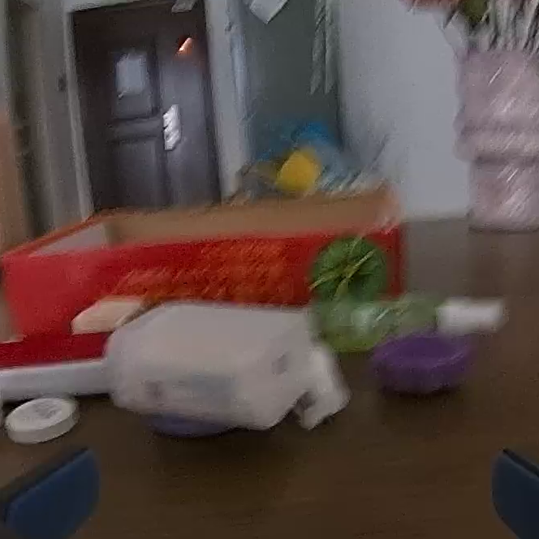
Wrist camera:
Question: If the purple lid must leave the photo by the nearest side, which way does it travel, left or right?
Answer: right

Question: If something struck the purple lid on its left as seen in the photo, would the purple lid move toward the edge or the middle of the frame?
Answer: the edge

Question: If the camera rolled a half turn around its lens axis, which side of the image would the green spray bottle at x=377, y=321 be on, left or right?
Answer: left

